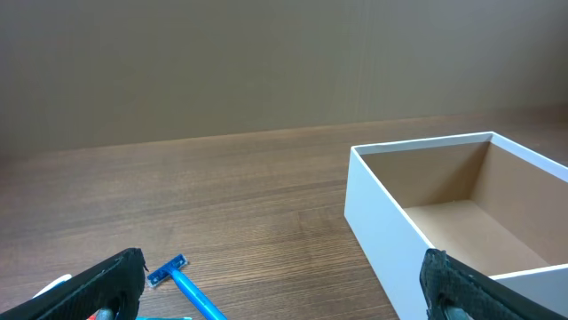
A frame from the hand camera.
Which has the lower depth value, point (45,251) or the blue razor near (186,286)? the blue razor near (186,286)
Point (287,188) and point (74,127): which one is nearer to the camera? point (287,188)
Looking at this photo, is point (447,268) or point (313,125) farther from where the picture was taken? point (313,125)
What's the length of the vector from the blue razor near (186,286) to point (313,125)? approx. 44.8 cm
Need the farther of point (245,288) and point (453,151) from the camera. point (453,151)
